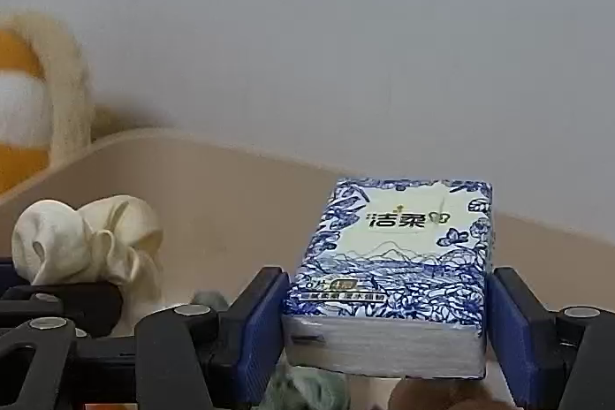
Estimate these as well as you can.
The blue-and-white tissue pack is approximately 4 centimeters in width.
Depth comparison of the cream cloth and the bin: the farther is the bin.
